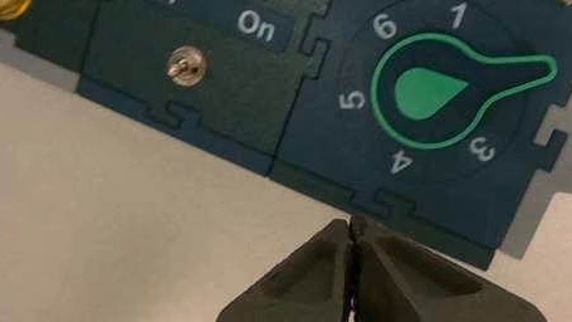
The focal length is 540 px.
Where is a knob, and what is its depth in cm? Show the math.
Position in the image: (433, 94)
Edge pixels: (427, 33), (483, 118)
Apparent size = √((483 − 427)² + (118 − 33)²) = 102 px
Real size ≈ 3.7 cm
Depth = focal length × real size / apparent size = 540 × 3.7 / 102 = 19.6 cm
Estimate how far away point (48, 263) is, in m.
0.362
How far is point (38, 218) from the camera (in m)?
0.358
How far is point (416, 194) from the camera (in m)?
0.215
